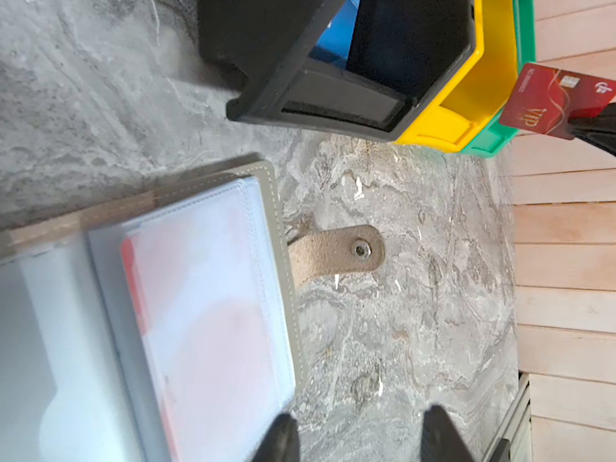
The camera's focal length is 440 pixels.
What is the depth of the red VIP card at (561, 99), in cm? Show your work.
True size ≈ 4.3 cm
Opposite edges: (554, 136), (568, 71)
Size in the image = √((568 - 554)² + (136 - 71)²) = 66 px
Distance from the camera = focal length · true size / size in the image = 440 · 4.3 / 66 = 28.7 cm
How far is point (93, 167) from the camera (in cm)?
13.3
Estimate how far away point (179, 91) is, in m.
0.161
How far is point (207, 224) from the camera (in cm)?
15.3
